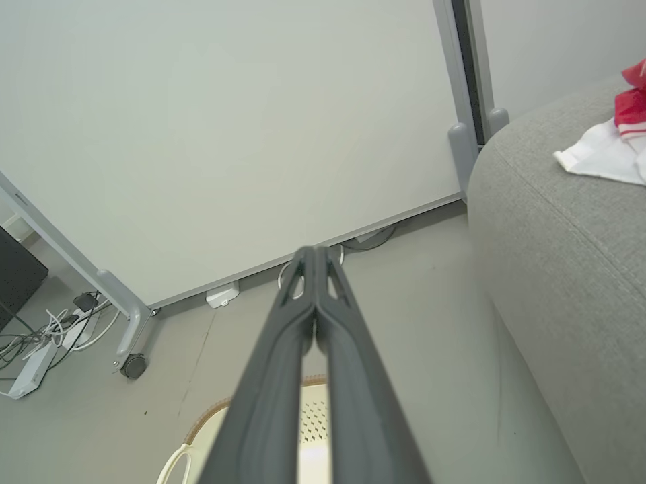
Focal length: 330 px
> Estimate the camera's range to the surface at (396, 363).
approx. 0.610 m
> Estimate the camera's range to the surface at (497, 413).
approx. 0.484 m
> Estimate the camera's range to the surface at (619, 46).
approx. 0.598 m
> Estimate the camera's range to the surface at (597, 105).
approx. 0.329 m
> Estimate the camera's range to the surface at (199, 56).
approx. 0.594 m
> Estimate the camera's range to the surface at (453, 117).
approx. 0.678 m
